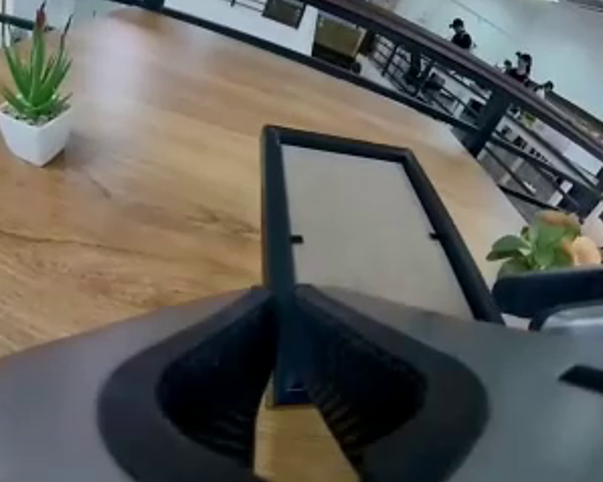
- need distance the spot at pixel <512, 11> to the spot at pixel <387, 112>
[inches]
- Close to 256.1 inches.
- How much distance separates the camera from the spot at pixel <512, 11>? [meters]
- I'd say 4.150 meters.
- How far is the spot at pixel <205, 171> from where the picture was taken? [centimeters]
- 30.1 centimeters from the camera.
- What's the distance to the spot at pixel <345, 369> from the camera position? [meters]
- Roughly 0.097 meters from the viewpoint.
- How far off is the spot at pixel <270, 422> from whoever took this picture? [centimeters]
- It's about 17.9 centimeters away.
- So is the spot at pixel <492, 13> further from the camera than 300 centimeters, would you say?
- Yes.
